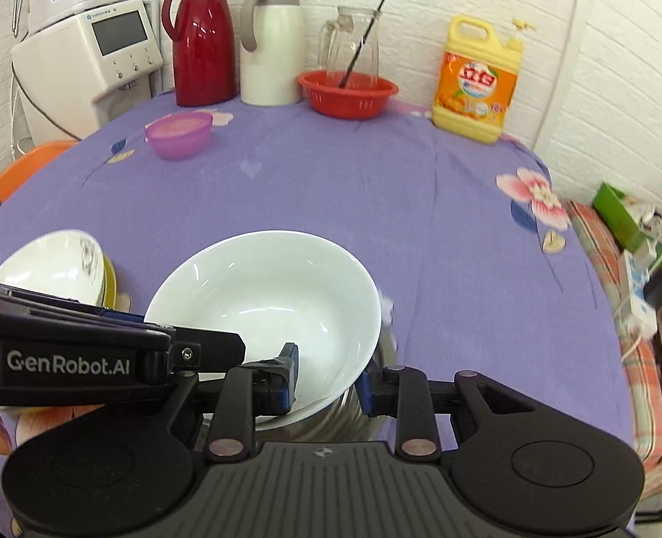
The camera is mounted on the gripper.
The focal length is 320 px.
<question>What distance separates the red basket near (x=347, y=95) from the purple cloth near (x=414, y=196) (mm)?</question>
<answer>230 mm.</answer>
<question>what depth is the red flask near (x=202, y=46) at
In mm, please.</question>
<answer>494 mm.</answer>
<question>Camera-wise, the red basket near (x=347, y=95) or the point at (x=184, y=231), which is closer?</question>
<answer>The point at (x=184, y=231).</answer>
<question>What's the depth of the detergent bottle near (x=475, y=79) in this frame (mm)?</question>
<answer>465 mm.</answer>
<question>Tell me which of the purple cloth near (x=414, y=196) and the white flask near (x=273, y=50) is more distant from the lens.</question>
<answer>The white flask.</answer>
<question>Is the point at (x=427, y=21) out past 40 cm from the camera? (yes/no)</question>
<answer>Yes.</answer>
